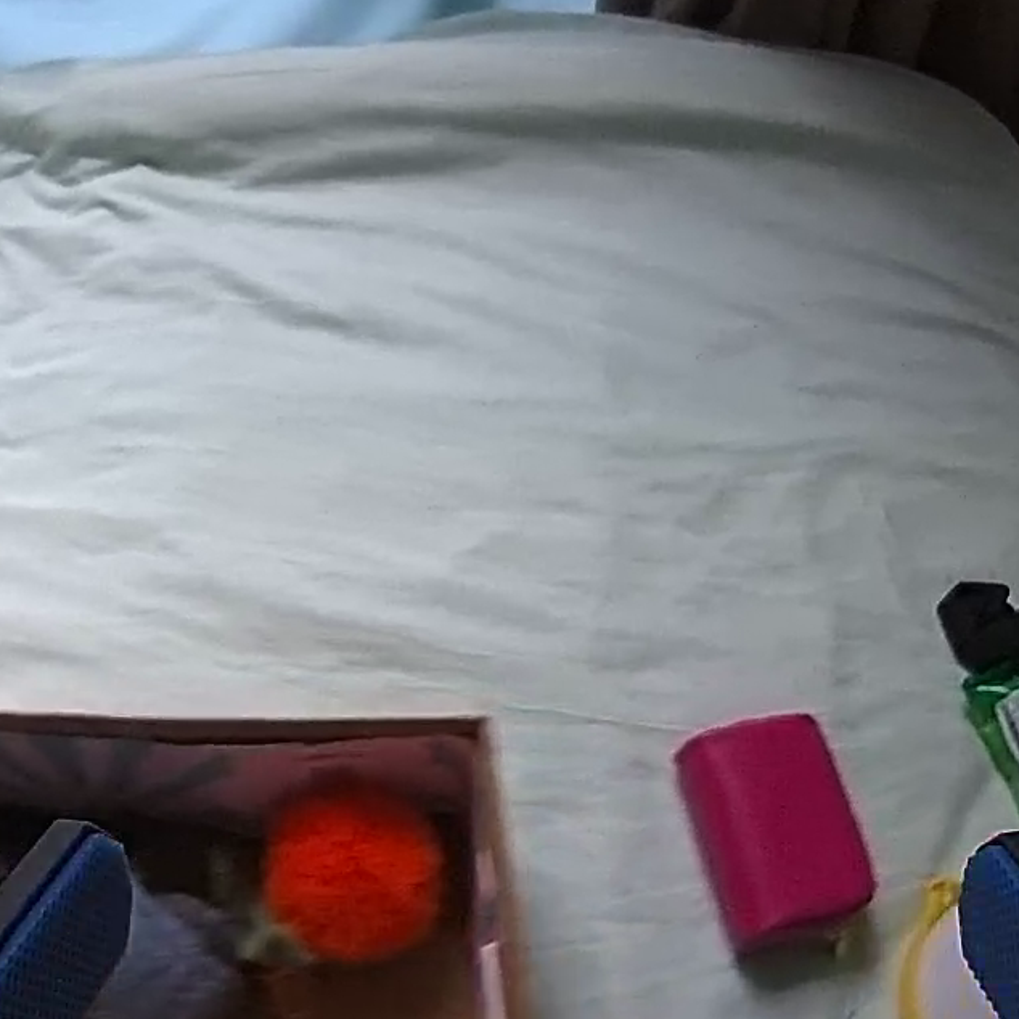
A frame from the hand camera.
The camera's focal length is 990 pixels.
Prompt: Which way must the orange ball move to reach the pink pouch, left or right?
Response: Right.

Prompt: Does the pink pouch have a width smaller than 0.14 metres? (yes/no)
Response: Yes.

